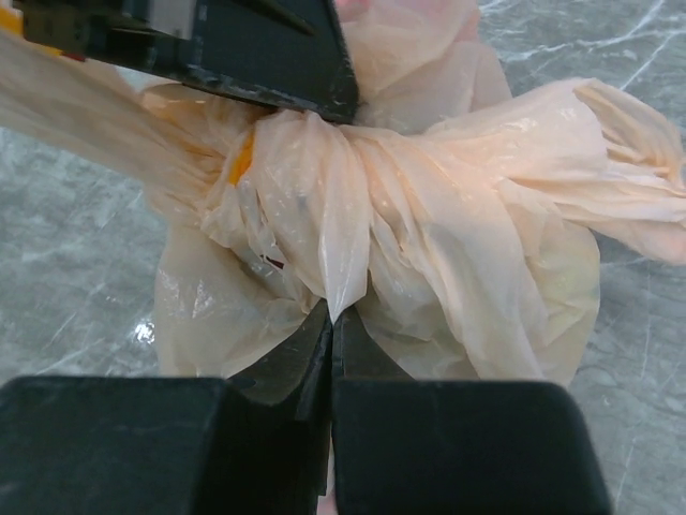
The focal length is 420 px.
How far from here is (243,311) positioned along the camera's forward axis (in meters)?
0.148

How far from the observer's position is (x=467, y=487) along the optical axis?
29mm

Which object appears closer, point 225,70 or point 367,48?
point 225,70

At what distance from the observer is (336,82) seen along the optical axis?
14.0cm

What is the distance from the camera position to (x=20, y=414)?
0.032m

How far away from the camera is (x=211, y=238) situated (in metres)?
0.142

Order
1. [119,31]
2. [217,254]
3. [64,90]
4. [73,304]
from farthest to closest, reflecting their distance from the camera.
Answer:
[73,304] → [217,254] → [64,90] → [119,31]

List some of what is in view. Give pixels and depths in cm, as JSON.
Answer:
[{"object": "knot", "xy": [343, 161], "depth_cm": 12.8}]

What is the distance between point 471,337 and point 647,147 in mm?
97

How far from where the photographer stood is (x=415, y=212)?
0.125 metres

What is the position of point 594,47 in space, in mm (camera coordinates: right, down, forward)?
(158, -135, 271)

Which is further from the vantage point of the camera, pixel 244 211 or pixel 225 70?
pixel 244 211

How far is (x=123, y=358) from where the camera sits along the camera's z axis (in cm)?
24.8

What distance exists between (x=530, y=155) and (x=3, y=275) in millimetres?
308

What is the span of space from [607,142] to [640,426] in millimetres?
166

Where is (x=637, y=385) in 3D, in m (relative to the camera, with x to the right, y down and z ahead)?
(0.158, 0.072, 0.230)

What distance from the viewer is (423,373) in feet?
0.460

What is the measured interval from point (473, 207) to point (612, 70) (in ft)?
0.718
